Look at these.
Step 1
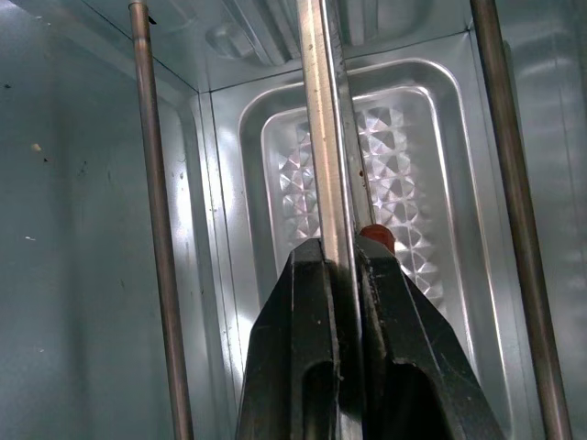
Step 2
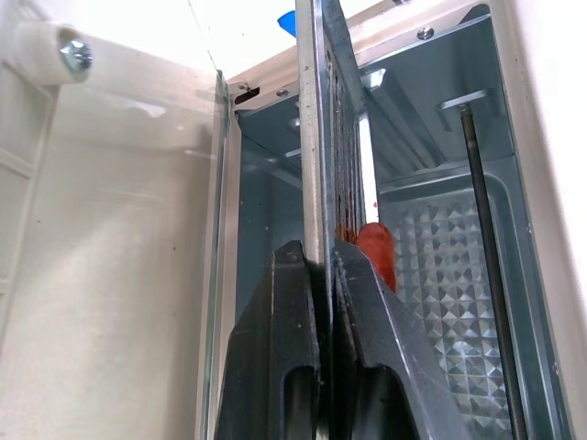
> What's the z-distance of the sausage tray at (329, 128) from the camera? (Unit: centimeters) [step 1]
7.9cm.
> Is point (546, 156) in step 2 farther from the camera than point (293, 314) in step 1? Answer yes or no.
Yes.
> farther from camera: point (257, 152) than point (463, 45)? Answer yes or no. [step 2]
Yes.
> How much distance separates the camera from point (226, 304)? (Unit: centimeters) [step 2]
23.2cm.
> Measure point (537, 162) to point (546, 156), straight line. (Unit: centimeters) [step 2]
0.4cm.
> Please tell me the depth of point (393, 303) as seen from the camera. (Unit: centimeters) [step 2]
6.6cm.
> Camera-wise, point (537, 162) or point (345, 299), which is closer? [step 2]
Point (345, 299).
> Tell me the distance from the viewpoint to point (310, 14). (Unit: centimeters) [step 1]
8.2cm.
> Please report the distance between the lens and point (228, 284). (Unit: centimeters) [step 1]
24.6cm.
